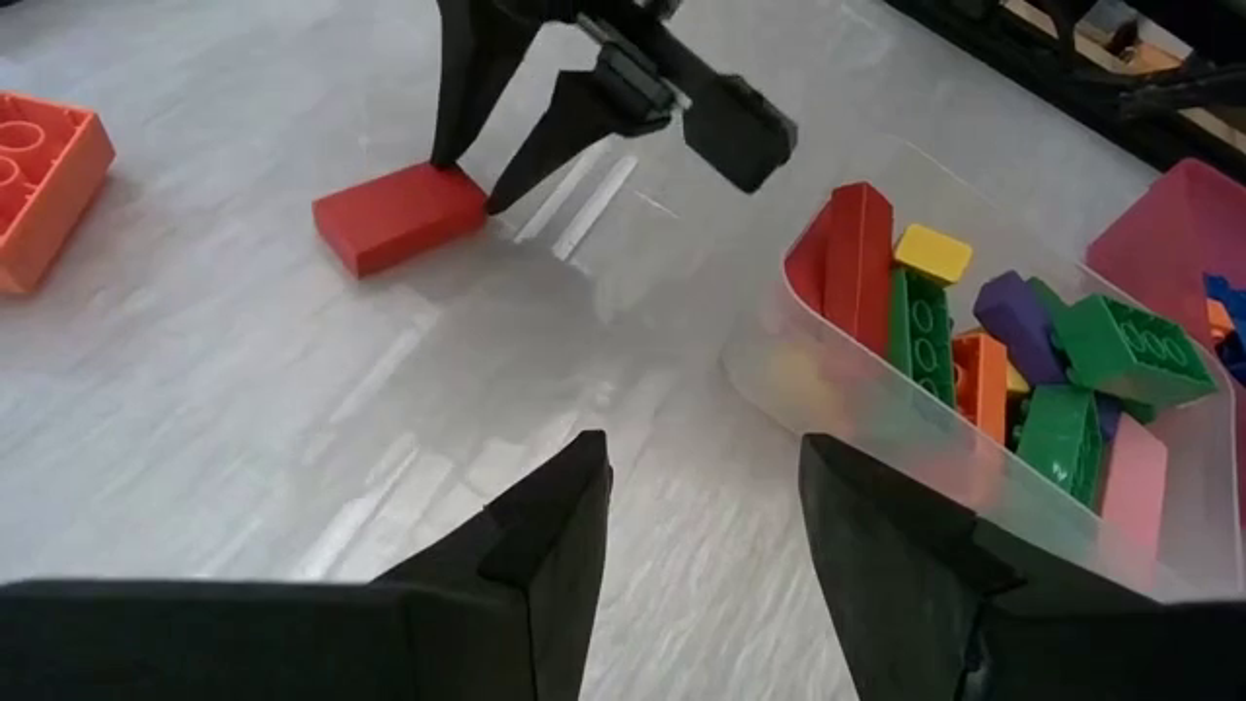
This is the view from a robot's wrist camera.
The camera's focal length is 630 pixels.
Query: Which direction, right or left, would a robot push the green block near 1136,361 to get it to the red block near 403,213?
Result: Left
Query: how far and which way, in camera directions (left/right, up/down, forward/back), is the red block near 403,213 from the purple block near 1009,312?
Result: Left by 9.4 inches; up by 1.5 inches; back by 0.2 inches
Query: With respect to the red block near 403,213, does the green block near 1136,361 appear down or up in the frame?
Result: Down
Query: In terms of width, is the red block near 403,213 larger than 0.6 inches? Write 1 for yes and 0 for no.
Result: 1
